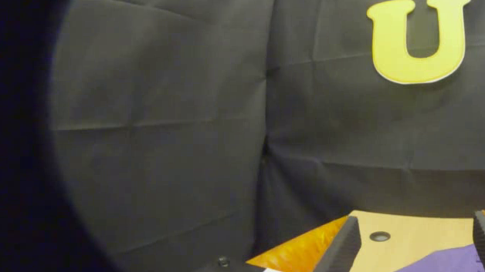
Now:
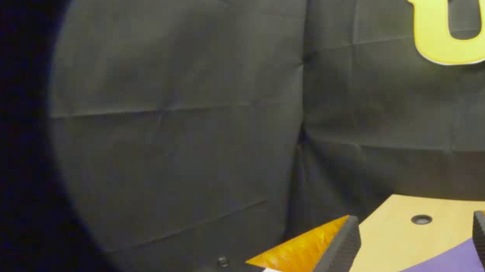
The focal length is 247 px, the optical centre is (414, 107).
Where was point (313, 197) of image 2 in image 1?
[279, 211]
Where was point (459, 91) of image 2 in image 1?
[415, 110]
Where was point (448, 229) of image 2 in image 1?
[406, 245]
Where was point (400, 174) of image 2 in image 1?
[360, 191]
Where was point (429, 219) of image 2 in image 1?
[388, 236]
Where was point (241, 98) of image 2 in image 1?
[206, 114]
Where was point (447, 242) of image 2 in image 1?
[405, 258]
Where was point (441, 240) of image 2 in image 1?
[399, 257]
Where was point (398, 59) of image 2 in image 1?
[357, 77]
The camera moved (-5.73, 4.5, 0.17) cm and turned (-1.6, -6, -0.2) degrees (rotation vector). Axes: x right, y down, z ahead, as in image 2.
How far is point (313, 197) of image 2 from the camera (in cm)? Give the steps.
In image 1: (279, 211)
Lens distortion: too large to triangulate
Depth by eye ≈ 100.0 cm
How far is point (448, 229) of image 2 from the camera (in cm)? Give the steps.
In image 1: (406, 245)
Lens distortion: too large to triangulate
Depth by eye ≈ 57.0 cm
